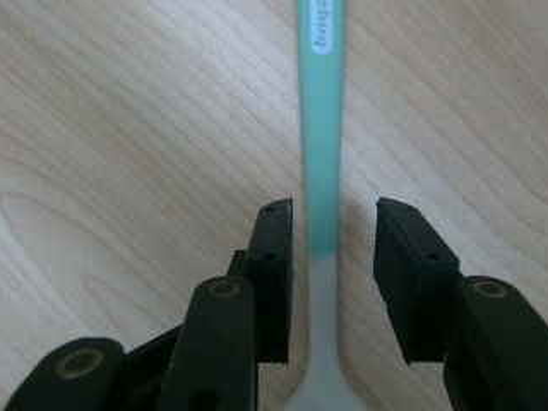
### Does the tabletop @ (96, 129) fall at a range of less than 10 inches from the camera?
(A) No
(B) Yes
B

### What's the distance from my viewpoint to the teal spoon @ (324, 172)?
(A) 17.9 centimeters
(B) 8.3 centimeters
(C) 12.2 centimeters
C

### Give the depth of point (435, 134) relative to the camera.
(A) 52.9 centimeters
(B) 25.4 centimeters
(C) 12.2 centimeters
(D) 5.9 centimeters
C

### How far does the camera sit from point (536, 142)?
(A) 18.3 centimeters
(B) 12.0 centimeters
B

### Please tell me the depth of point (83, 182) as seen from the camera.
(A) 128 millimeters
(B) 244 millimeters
A

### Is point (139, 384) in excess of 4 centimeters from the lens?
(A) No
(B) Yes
B

